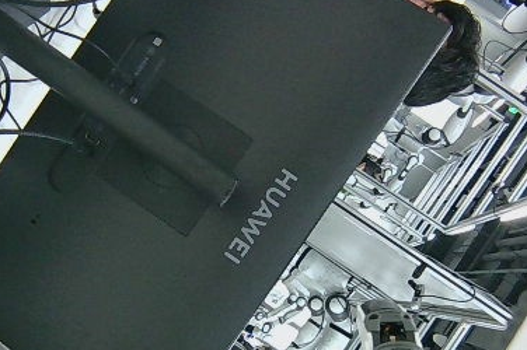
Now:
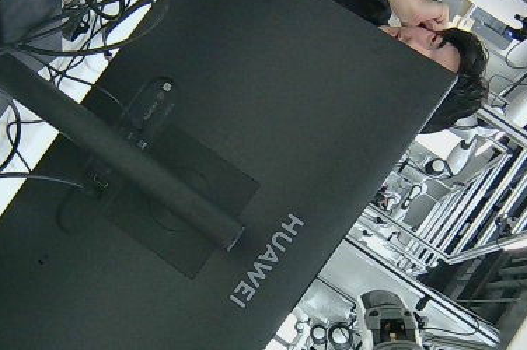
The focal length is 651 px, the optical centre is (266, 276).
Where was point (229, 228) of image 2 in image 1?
[222, 184]
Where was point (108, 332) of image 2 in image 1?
[103, 291]
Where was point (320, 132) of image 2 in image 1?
[313, 85]
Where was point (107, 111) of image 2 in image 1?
[98, 66]
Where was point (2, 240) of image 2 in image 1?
out of view
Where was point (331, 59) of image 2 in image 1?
[324, 11]
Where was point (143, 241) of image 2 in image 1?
[136, 199]
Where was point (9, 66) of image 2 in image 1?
out of view
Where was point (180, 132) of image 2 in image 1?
[171, 88]
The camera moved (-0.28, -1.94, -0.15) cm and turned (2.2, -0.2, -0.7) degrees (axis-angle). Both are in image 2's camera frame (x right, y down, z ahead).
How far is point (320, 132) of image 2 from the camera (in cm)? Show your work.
In image 1: (313, 85)
Lens distortion: small
Corrected for the turn = (313, 85) rotated by (-2.2, 0.2, 0.7) degrees = (317, 112)
Shift in y = 112 − 132 = -20 px
Pixels from centre = 112 − 276 = -164 px
Depth = (focal length × move down − pixels from centre × move ahead) / shift = (651 × (-1.94) − (-164) × (-0.15)) / (-20) = (-1262.94 − 24.6) / (-20) = -1287.54 / (-20) = 64.4 cm
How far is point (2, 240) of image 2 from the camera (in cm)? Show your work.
In image 1: out of view, so can't triangulate
Depth ≈ 70.4 cm
